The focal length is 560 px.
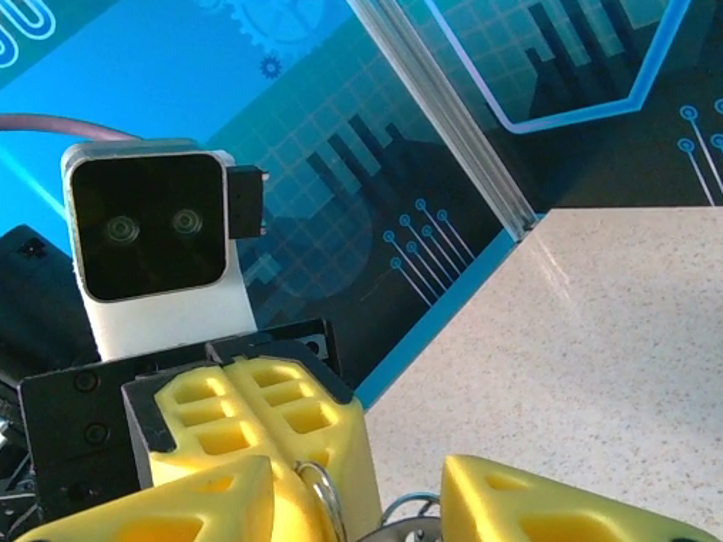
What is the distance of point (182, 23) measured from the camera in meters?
0.709

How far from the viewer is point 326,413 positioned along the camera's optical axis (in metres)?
0.132

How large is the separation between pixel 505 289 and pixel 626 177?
0.211 metres

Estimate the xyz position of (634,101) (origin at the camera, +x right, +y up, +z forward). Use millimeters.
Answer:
(305, 189, 628)

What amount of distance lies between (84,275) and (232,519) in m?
0.110

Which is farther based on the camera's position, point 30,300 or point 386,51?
point 386,51

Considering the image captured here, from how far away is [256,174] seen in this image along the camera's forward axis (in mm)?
172

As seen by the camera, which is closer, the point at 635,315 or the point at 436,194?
the point at 635,315

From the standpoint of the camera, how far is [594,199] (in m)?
0.789

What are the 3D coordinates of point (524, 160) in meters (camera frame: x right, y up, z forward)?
(0.244, 0.166, 0.840)

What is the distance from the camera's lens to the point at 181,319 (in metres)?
0.174

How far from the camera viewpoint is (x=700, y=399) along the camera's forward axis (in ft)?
1.547

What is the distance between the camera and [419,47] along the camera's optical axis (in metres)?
0.817

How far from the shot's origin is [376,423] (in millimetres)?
735

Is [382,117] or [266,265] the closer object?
[266,265]

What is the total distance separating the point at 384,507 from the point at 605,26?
0.566 m

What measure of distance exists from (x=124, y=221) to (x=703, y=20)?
0.563 meters

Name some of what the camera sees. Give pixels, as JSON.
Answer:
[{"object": "keyring", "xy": [316, 488]}]
